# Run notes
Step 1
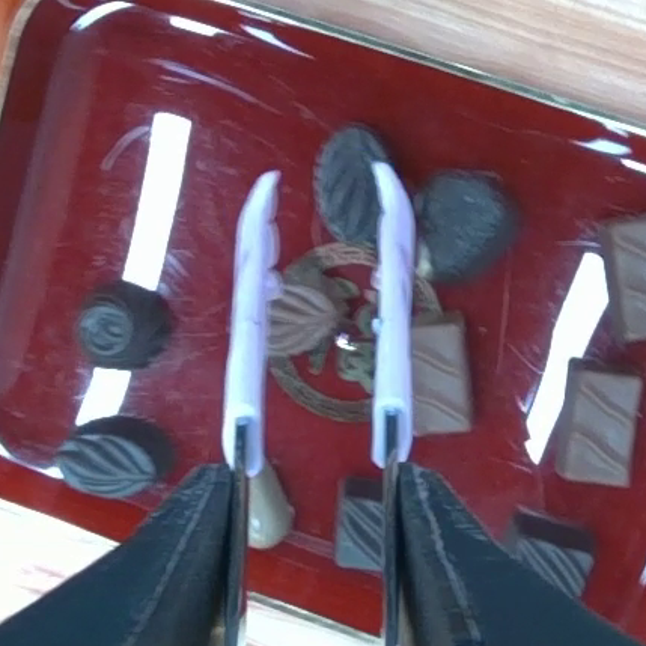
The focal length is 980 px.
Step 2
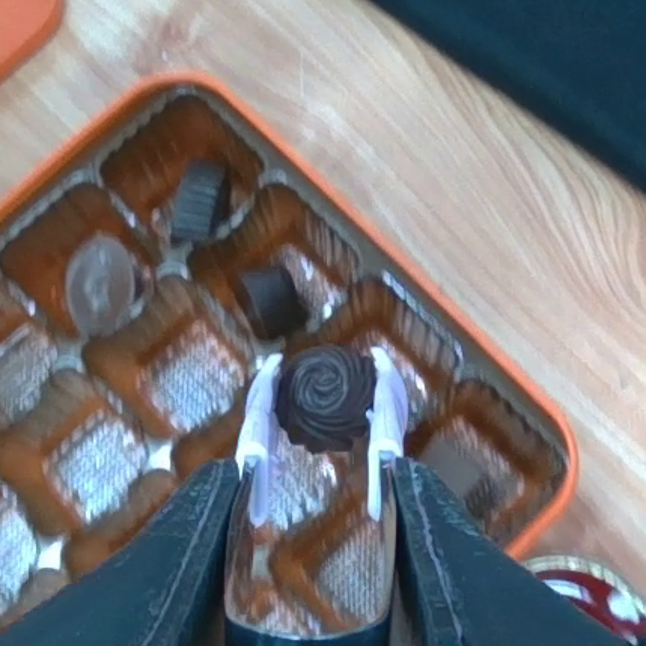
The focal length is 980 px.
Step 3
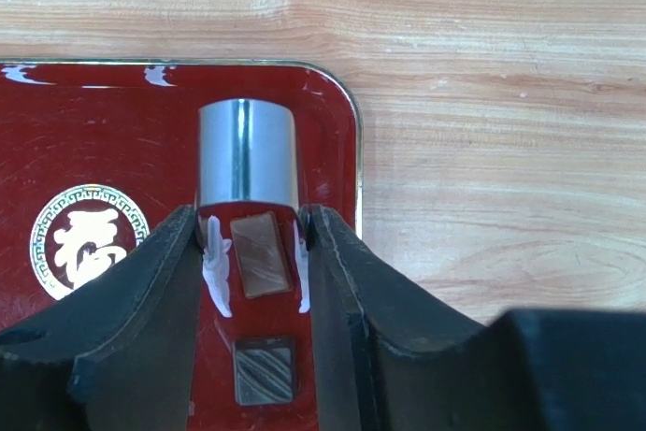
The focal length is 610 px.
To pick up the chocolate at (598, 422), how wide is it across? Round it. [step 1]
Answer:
2 centimeters.
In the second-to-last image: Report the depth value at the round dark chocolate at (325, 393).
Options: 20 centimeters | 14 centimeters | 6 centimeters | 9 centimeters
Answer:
14 centimeters
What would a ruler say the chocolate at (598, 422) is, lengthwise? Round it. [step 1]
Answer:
3 centimeters.
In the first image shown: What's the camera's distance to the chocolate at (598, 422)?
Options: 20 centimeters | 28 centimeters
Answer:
28 centimeters
